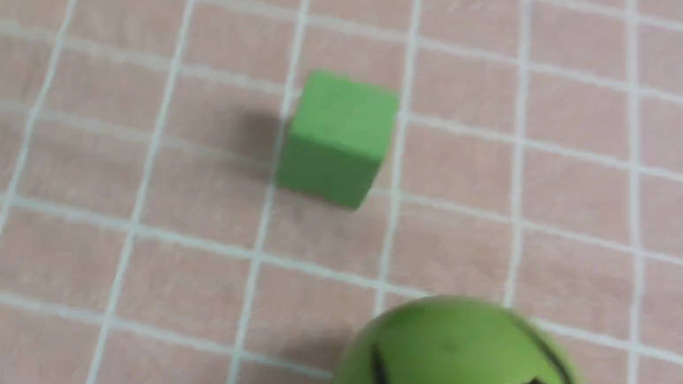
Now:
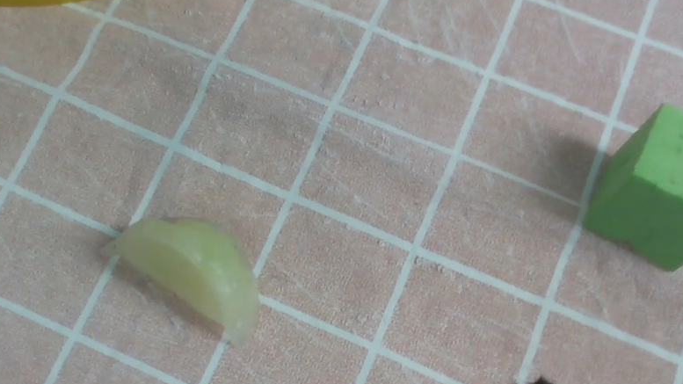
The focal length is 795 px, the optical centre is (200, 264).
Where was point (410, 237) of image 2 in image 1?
[126, 218]
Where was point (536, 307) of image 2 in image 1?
[248, 261]
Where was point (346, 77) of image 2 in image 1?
[47, 83]
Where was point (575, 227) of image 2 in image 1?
[269, 186]
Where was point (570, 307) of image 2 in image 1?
[277, 255]
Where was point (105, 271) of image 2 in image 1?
out of view
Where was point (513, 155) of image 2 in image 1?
[207, 133]
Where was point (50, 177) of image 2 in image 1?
out of view
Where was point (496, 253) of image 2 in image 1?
[203, 218]
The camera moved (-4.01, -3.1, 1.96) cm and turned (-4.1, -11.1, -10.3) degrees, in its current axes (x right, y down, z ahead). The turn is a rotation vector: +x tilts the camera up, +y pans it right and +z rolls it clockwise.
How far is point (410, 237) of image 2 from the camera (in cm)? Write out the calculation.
In image 1: (126, 218)
Lens distortion: small
With the camera's turn undone = (126, 218) rotated by (4.1, 11.1, 10.3) degrees = (294, 162)
Shift in x = 294 − 410 = -116 px
Pixels from centre = 294 − 200 = 94 px
Depth = (focal length × move right − pixels from centre × move ahead) ÷ shift = (795 × (-4.01) − 94 × 1.96) ÷ (-116) = (-3187.95 − 184.24) ÷ (-116) = -3372.19 ÷ (-116) = 29.1 cm
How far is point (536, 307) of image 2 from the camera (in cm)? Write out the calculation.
In image 1: (248, 261)
Lens distortion: small
With the camera's turn undone = (248, 261) rotated by (4.1, 11.1, 10.3) degrees = (411, 226)
Shift in x = 411 − 536 = -125 px
Pixels from centre = 411 − 200 = 211 px
Depth = (focal length × move right − pixels from centre × move ahead) ÷ shift = (795 × (-4.01) − 211 × 1.96) ÷ (-125) = (-3187.95 − 413.56) ÷ (-125) = -3601.51 ÷ (-125) = 28.8 cm
